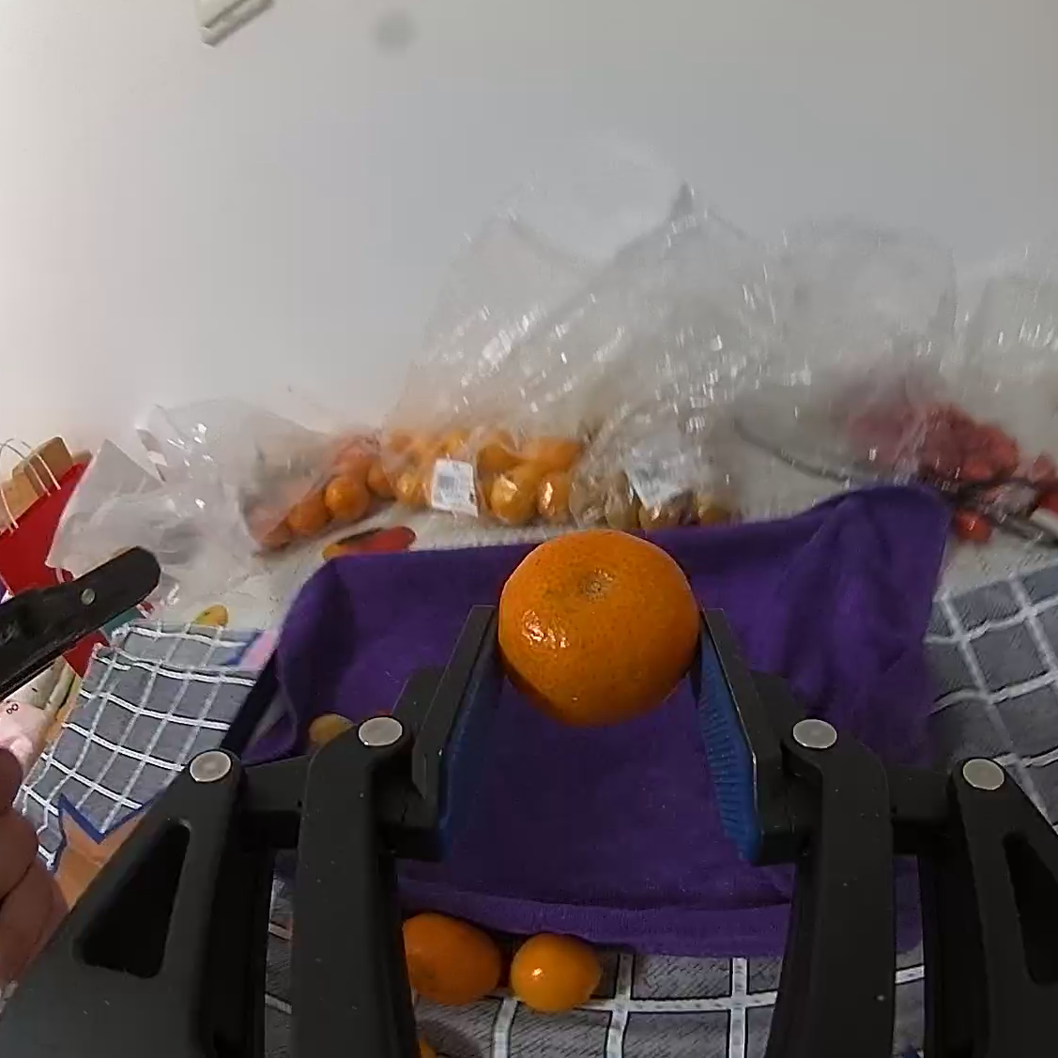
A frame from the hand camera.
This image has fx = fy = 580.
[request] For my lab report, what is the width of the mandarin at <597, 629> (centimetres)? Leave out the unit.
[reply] 3.9
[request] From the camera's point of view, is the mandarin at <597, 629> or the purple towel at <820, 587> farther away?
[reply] purple towel
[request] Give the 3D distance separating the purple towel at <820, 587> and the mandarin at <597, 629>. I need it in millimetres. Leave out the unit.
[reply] 198
